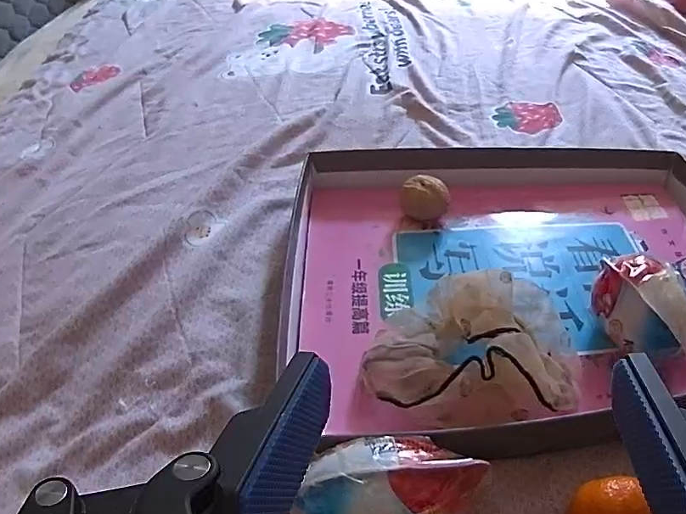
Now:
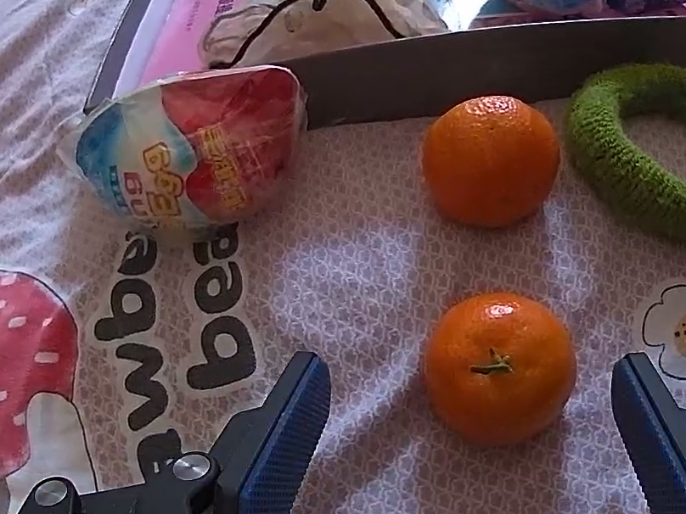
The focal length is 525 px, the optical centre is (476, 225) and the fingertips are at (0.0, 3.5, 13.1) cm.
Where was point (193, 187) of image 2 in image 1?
out of view
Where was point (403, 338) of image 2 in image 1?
out of view
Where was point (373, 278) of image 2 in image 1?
out of view
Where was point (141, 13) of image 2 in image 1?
[288, 298]
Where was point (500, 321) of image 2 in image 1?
out of view
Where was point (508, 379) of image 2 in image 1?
out of view
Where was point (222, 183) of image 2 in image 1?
out of view
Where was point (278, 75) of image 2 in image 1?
[480, 468]
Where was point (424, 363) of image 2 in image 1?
out of view
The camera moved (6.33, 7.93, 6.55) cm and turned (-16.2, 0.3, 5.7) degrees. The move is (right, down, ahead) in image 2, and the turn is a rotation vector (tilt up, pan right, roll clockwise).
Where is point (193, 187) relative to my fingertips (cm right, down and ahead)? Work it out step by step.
Same point in image 1: out of view, so can't triangulate
Depth ≈ 13.0 cm
Right of the camera ≈ -7.8 cm
Down from the camera ≈ -1.0 cm
From the fingertips = (right, down, depth) - fingertips = (-7.8, -1.0, 13.0) - (0.0, 3.5, 13.1) = (-7.8, -4.5, -0.1) cm
Between the fingers? no
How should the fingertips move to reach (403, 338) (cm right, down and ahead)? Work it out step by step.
Same point in image 1: out of view, so can't triangulate
Depth ≈ 14.2 cm
Right of the camera = (x - centre x) × depth / focal length = (403 - 476) × 14.2 / 525 = -2.0 cm
Down from the camera = (y - centre y) × depth / focal length = (338 - 225) × 14.2 / 525 = 3.1 cm
From the fingertips = (right, down, depth) - fingertips = (-2.0, 3.1, 14.2) - (0.0, 3.5, 13.1) = (-2.0, -0.4, 1.1) cm
Between the fingers? maybe
